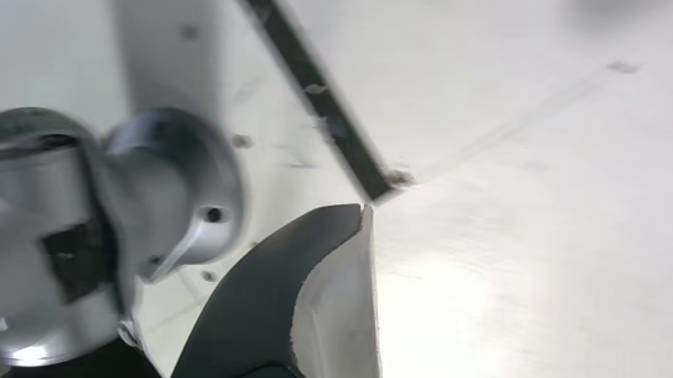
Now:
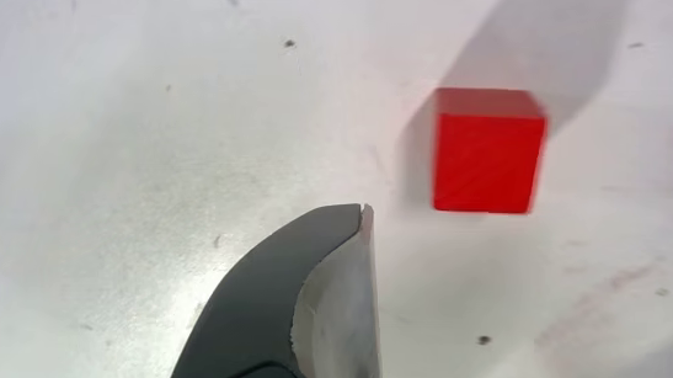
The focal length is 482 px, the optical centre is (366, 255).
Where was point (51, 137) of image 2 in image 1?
[556, 240]
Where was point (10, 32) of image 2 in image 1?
[584, 142]
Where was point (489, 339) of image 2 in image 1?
out of view
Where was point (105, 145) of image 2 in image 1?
[614, 262]
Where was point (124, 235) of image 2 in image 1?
[571, 347]
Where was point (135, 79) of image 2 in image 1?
out of view
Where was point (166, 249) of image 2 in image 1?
[612, 373]
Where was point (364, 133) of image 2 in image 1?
out of view
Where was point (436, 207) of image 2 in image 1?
out of view
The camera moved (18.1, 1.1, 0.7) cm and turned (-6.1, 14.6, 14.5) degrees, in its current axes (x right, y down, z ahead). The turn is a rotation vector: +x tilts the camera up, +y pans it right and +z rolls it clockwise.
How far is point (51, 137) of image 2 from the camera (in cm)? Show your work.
Match in image 1: (556, 240)
Lens distortion: small
With the camera's turn undone = (556, 240) rotated by (6.1, -14.6, -14.5) degrees = (412, 161)
Shift in x = 412 - 51 = 361 px
Pixels from centre = 412 - 366 = 46 px
Depth = (focal length * move right - pixels from centre * move ahead) / shift = (482 * 18.1 - 46 * 0.7) / 361 = (8724.2 - 32.2) / 361 = 8692 / 361 = 24.1 cm
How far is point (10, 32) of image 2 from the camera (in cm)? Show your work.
Match in image 1: (584, 142)
Lens distortion: small
With the camera's turn undone = (584, 142) rotated by (6.1, -14.6, -14.5) degrees = (415, 62)
Shift in x = 415 - 10 = 405 px
Pixels from centre = 415 - 366 = 49 px
Depth = (focal length * move right - pixels from centre * move ahead) / shift = (482 * 18.1 - 49 * 0.7) / 405 = (8724.2 - 34.3) / 405 = 8689.9 / 405 = 21.5 cm
